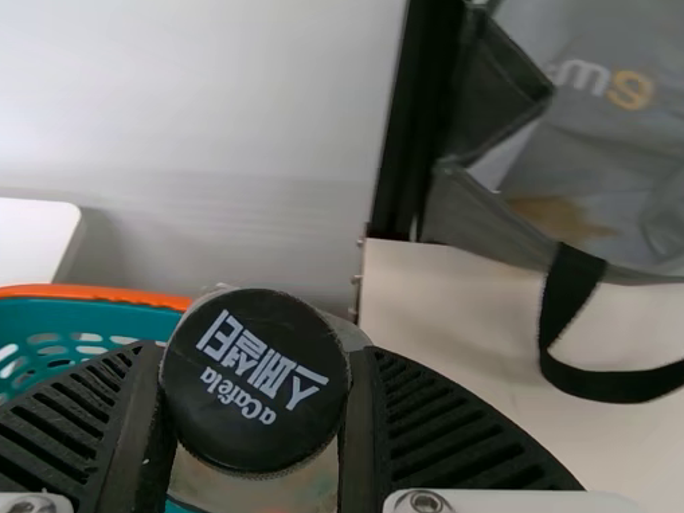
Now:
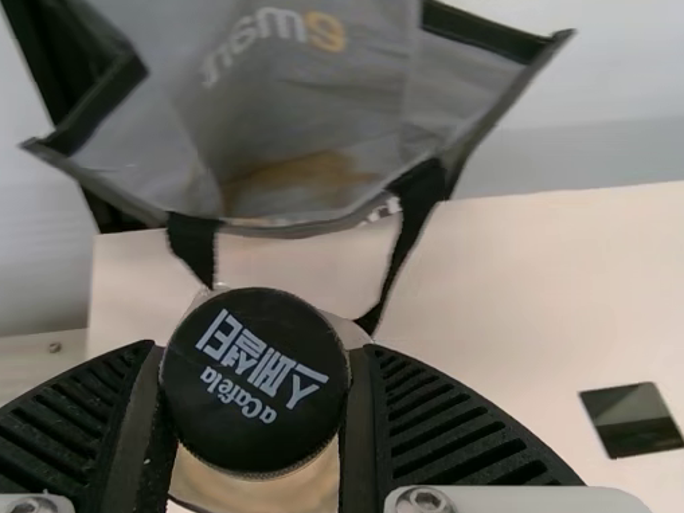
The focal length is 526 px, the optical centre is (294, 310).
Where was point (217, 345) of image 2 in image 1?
moved
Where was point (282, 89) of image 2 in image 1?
[550, 134]
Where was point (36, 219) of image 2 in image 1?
[264, 207]
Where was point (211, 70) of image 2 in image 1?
hidden
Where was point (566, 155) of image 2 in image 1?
out of view
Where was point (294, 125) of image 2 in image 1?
[543, 168]
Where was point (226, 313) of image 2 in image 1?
moved
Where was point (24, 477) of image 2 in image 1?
on the gripper
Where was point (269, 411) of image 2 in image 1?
moved
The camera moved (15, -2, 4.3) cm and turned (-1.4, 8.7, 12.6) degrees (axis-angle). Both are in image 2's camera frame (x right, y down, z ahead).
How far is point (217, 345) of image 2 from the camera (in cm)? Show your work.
In image 1: it moved, so can't triangulate
Depth by eye ≈ 10.8 cm
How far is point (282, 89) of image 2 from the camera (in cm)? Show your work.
In image 1: (550, 134)
Lens distortion: small
Corrected for the turn = (550, 134) rotated by (1.4, -8.7, -12.6) degrees = (417, 88)
Shift in x = 417 − 282 = 135 px
Pixels from centre = 417 − 294 = 123 px
Depth = (focal length × move right − pixels from centre × move ahead) / shift = (526 × 15 − 123 × 4.3) / 135 = (7890 − 528.9) / 135 = 7361.1 / 135 = 54.5 cm
